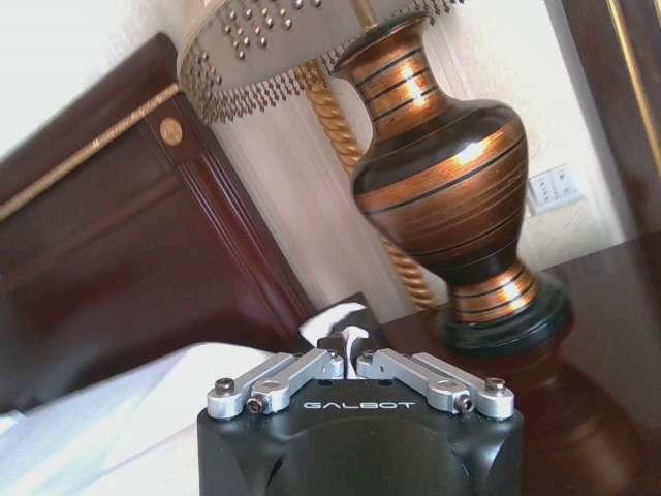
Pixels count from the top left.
Which has the larger depth value, the spot at pixel (30, 162) or the spot at pixel (479, 148)? Use a full sentence.
=> Comparing how far the spot at pixel (30, 162) and the spot at pixel (479, 148) are from the camera, the farther is the spot at pixel (30, 162).
Guess how far the spot at pixel (572, 236) is from the lens. No need to be exact. Use a full sentence.
=> The camera is separated from the spot at pixel (572, 236) by 77 cm.
From this vantage point, how far off is the spot at pixel (592, 146)? No need to be exact. Use a full sentence.
=> From where the picture was taken, the spot at pixel (592, 146) is about 70 cm away.
How much is the distance from the spot at pixel (592, 146) to the spot at pixel (509, 146)? No need to be exact. Use a full sentence.
=> The real-world distance between the spot at pixel (592, 146) and the spot at pixel (509, 146) is approximately 38 cm.
I need to know: is the spot at pixel (382, 298) over 200 cm from the camera? (yes/no)
=> no
Between the spot at pixel (30, 162) and the spot at pixel (382, 298), what's the distance? No need to be exact. Use a full sentence.
=> The Euclidean distance from the spot at pixel (30, 162) to the spot at pixel (382, 298) measures 83 cm.
Can you tell how much farther the camera is from the spot at pixel (210, 327) than from the spot at pixel (509, 146)? No need to be exact. Use a full sentence.
=> The distance from the camera to the spot at pixel (210, 327) exceeds that to the spot at pixel (509, 146) by 49 cm.
Distance, the spot at pixel (210, 327) to the spot at pixel (572, 236)? No need to be exact. Use a full sentence.
=> As the crow flies, the spot at pixel (210, 327) to the spot at pixel (572, 236) is 78 cm.
